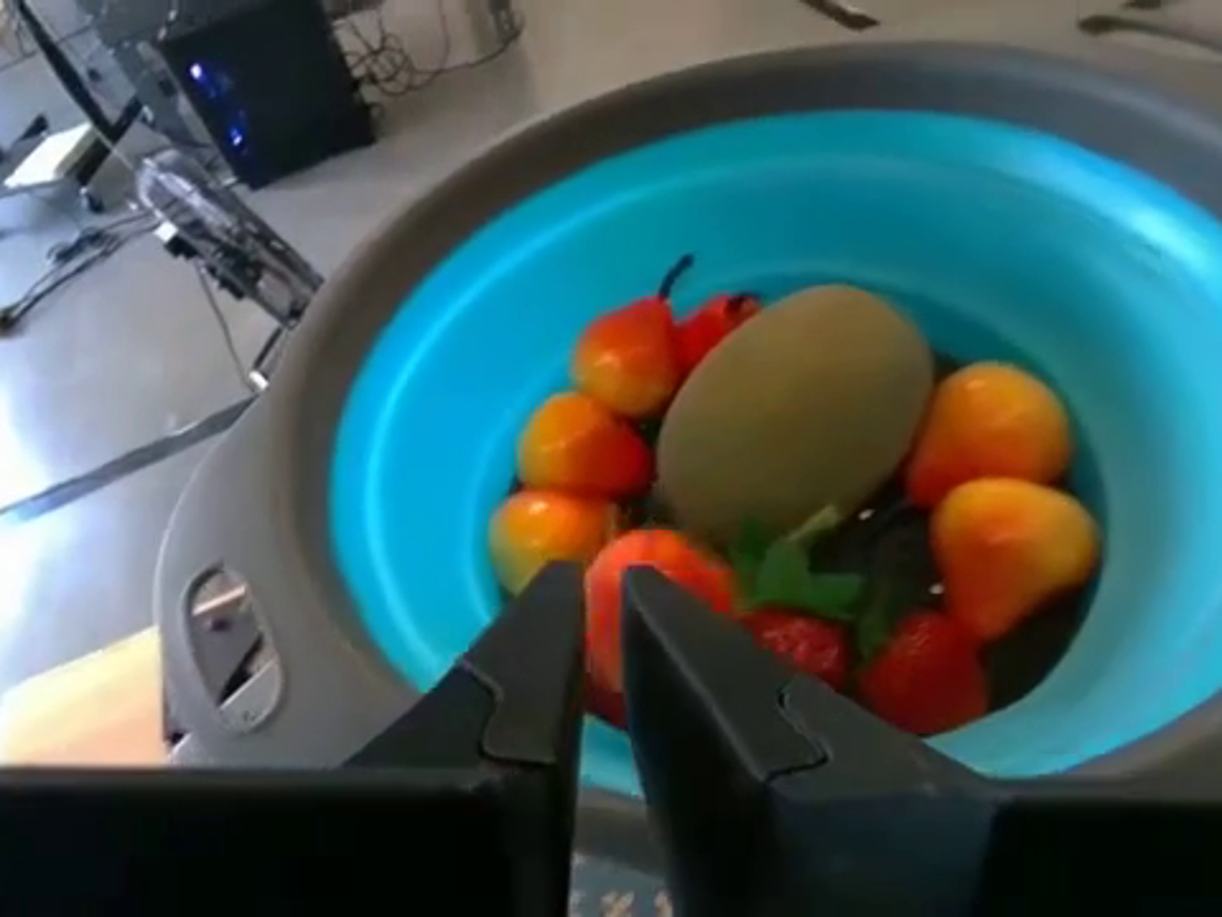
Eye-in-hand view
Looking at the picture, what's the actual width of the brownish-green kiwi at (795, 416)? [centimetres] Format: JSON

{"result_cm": 4.7}

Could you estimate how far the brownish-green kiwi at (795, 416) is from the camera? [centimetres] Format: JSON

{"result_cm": 18.0}

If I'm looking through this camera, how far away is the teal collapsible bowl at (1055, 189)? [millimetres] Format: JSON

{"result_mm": 177}

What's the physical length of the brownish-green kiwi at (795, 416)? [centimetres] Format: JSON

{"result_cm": 7.1}

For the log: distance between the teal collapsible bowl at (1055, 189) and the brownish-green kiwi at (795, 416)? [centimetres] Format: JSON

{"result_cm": 7.5}

